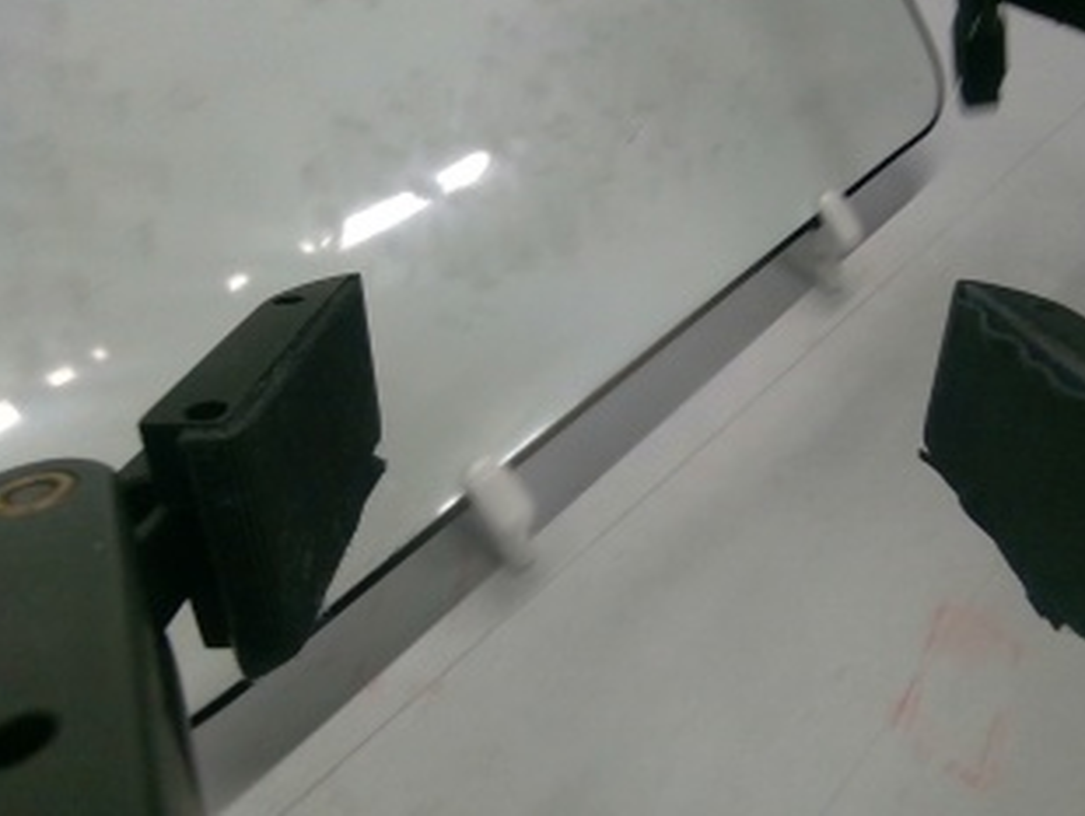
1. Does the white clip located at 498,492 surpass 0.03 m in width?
No
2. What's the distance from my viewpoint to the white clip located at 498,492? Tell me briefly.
0.202 m from the camera.
